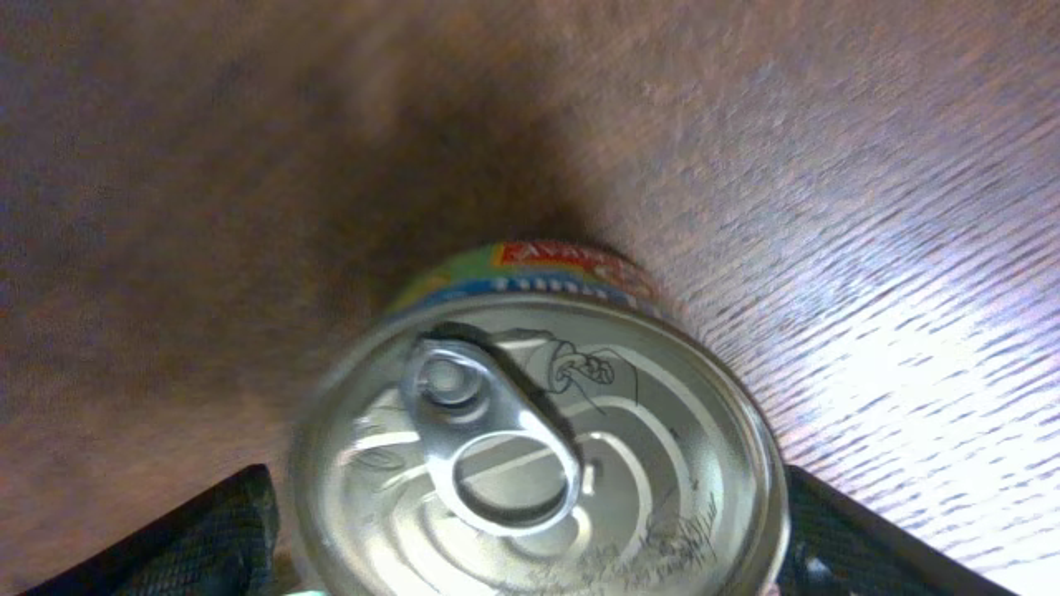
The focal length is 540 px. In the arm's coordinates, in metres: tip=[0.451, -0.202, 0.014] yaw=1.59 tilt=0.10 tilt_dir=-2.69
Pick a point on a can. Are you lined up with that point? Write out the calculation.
Can: pixel (530, 413)
Spot straight below the gripper: (523, 493)
Error right in the image ≈ 0.001 m
Error up in the image ≈ 0.024 m
Image right, in the arm's axes = (cos(yaw), sin(yaw)) = (cos(1.59), sin(1.59)) = (-0.019, 1.000)
Image up, in the arm's axes = (-sin(yaw), cos(yaw)) = (-1.000, -0.019)
Move = error right × image right + error up × image up = 0.001 × (-0.019, 1.000) + 0.024 × (-1.000, -0.019) = (-0.024, 0.001) m
Goal = tip + move = (0.451, -0.202) + (-0.024, 0.001) = (0.427, -0.201) m
Distance to move = √((-0.024)² + 0.001²) = 0.024 m
Lined up (within 0.02 m)? 0.024 ≥ 0.02, so no
